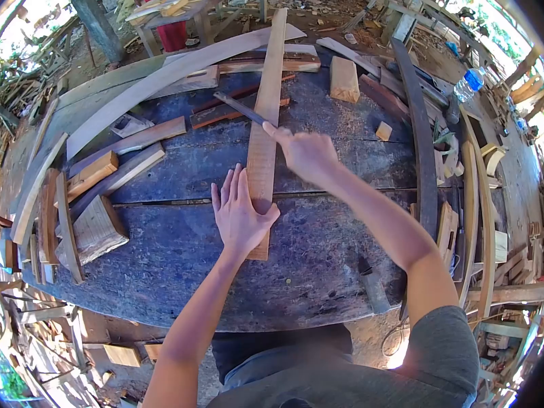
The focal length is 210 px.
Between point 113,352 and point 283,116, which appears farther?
point 113,352

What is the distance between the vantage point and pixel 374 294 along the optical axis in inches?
14.05

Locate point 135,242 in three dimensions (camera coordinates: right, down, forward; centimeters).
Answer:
(-28.9, 8.3, 37.2)

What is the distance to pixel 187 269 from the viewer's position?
0.372m

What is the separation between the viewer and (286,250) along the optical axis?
1.282 feet

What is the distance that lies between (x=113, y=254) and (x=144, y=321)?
0.541 ft

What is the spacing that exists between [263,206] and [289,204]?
0.058 meters

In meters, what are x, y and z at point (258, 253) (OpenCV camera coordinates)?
(-0.023, 0.090, 0.372)

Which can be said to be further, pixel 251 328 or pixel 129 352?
pixel 129 352

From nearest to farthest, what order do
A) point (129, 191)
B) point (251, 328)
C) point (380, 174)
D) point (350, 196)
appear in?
point (350, 196) → point (251, 328) → point (129, 191) → point (380, 174)

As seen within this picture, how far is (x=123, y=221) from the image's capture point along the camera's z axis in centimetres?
37.9

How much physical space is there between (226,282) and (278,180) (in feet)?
0.726

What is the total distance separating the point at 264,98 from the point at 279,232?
11.24 inches

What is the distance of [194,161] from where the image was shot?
0.420 metres

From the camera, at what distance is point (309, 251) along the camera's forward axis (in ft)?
1.288

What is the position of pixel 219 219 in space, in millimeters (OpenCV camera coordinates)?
(-96, 28, 376)

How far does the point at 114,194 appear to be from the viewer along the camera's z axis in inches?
15.52

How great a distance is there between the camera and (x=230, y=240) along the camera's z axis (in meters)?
0.344

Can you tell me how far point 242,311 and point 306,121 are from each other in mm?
432

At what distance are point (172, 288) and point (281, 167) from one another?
0.334m

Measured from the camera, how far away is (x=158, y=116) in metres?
0.448

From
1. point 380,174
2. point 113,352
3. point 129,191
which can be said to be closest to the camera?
point 129,191
